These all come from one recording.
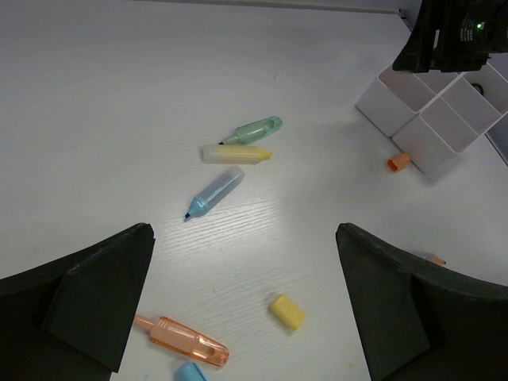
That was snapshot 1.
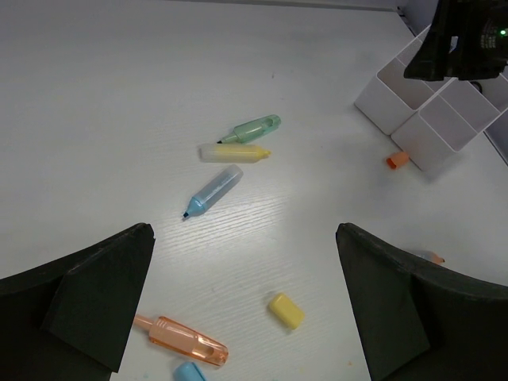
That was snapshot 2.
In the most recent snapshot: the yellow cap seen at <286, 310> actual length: 4.3 cm.
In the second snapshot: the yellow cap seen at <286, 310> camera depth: 36.2 cm.
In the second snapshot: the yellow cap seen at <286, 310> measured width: 2.4 cm.
